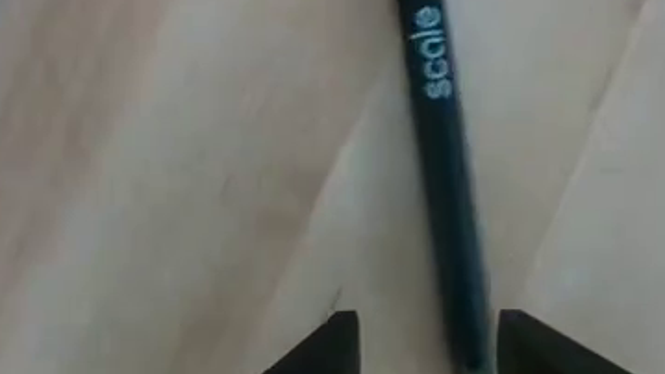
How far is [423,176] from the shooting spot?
0.391 ft

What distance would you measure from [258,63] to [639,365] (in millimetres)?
101

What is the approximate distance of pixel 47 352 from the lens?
0.394ft

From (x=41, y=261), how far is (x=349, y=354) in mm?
71

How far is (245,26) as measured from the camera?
0.13m

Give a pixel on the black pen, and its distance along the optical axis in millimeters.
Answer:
(432, 130), 117 millimeters

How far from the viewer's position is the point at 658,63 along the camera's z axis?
0.12 metres

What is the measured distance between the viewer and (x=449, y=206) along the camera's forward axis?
0.379ft

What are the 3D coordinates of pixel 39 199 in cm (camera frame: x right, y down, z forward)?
(-5.7, 0.3, 12.4)

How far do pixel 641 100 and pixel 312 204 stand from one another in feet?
0.24

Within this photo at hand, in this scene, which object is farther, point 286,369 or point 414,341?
point 414,341

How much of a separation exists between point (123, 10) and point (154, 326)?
64mm

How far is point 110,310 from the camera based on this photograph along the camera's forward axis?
4.76 inches

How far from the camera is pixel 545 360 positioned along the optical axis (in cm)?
8.1

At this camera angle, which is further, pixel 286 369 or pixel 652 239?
pixel 652 239

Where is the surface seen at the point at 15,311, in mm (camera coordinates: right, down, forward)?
(-62, 25, 121)

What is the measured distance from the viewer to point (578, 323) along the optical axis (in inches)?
4.68
